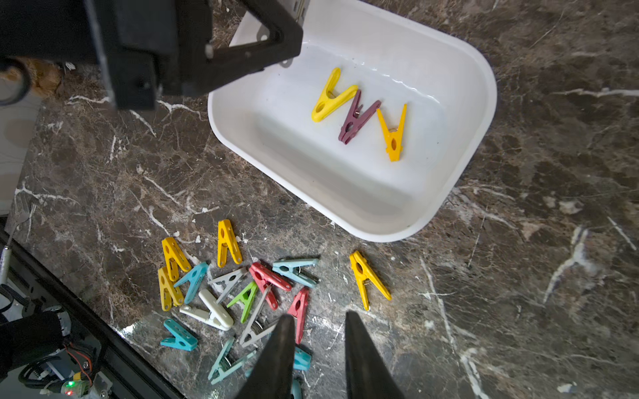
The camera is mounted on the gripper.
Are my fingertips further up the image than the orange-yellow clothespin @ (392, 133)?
No.
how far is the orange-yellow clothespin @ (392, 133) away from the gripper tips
Estimated at 19.0 centimetres.
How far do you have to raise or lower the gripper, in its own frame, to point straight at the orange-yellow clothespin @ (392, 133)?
Move the gripper 4.1 centimetres up.
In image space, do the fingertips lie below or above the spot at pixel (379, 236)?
The fingertips appear below the spot at pixel (379, 236) in the camera image.
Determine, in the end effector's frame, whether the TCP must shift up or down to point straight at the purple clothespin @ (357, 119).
You'd move up.
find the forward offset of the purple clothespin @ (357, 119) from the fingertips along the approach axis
Close to 18.7 centimetres.
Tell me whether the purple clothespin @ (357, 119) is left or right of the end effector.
Should be right.
